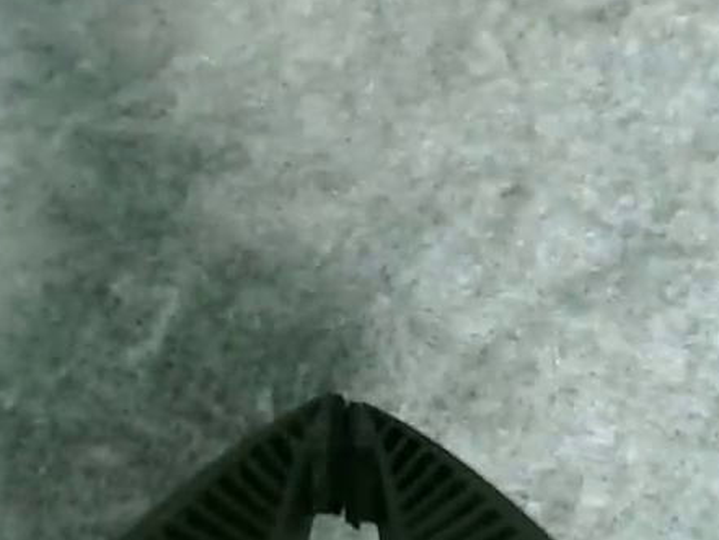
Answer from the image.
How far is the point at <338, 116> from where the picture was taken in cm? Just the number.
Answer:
14.5
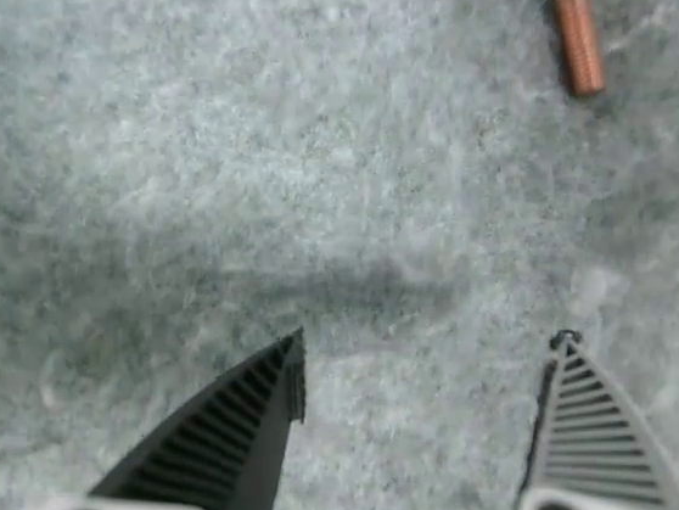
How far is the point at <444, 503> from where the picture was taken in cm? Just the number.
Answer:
15.1
